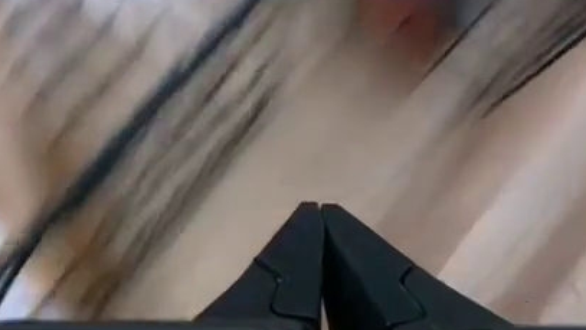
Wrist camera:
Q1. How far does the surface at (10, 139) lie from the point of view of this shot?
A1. 256mm

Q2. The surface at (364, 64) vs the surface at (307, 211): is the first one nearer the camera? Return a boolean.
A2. false

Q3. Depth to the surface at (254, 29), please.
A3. 260mm

